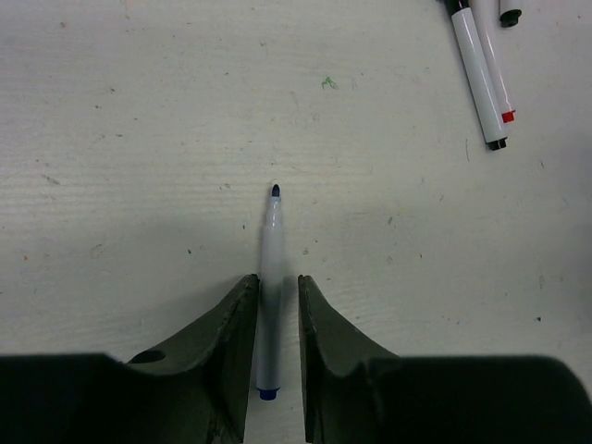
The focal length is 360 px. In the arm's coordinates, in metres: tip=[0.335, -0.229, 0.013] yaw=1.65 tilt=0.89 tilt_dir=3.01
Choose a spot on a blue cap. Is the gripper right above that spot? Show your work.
Blue cap: pixel (268, 395)
Where the gripper would land: (278, 282)
Gap right in the image ≈ -0.004 m
Gap up in the image ≈ -0.048 m
Image right, in the arm's axes = (cos(yaw), sin(yaw)) = (cos(1.65), sin(1.65)) = (-0.079, 0.997)
Image up, in the arm's axes = (-sin(yaw), cos(yaw)) = (-0.997, -0.079)
Move = gap right × image right + gap up × image up = -0.004 × (-0.079, 0.997) + (-0.048) × (-0.997, -0.079) = (0.048, 0.000) m
Goal = tip + move = (0.335, -0.229) + (0.048, 0.000) = (0.383, -0.229) m
Distance to move = √(0.048² + 0.000²) = 0.048 m
Lined up (within 0.02 m)? 0.048 ≥ 0.02, so no
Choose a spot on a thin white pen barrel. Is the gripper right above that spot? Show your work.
Thin white pen barrel: pixel (475, 65)
Where the gripper would land: (278, 282)
Gap right in the image ≈ 0.100 m
Gap up in the image ≈ 0.105 m
Image right, in the arm's axes = (cos(yaw), sin(yaw)) = (cos(1.65), sin(1.65)) = (-0.079, 0.997)
Image up, in the arm's axes = (-sin(yaw), cos(yaw)) = (-0.997, -0.079)
Move = gap right × image right + gap up × image up = 0.100 × (-0.079, 0.997) + 0.105 × (-0.997, -0.079) = (-0.113, 0.091) m
Goal = tip + move = (0.335, -0.229) + (-0.113, 0.091) = (0.222, -0.138) m
Distance to move = √((-0.113)² + 0.091²) = 0.145 m
Lined up (within 0.02 m)? 0.145 ≥ 0.02, so no
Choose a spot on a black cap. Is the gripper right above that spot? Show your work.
Black cap: pixel (509, 18)
Where the gripper would land: (278, 282)
Gap right in the image ≈ 0.122 m
Gap up in the image ≈ 0.134 m
Image right, in the arm's axes = (cos(yaw), sin(yaw)) = (cos(1.65), sin(1.65)) = (-0.079, 0.997)
Image up, in the arm's axes = (-sin(yaw), cos(yaw)) = (-0.997, -0.079)
Move = gap right × image right + gap up × image up = 0.122 × (-0.079, 0.997) + 0.134 × (-0.997, -0.079) = (-0.143, 0.111) m
Goal = tip + move = (0.335, -0.229) + (-0.143, 0.111) = (0.192, -0.118) m
Distance to move = √((-0.143)² + 0.111²) = 0.181 m
Lined up (within 0.02 m)? 0.181 ≥ 0.02, so no
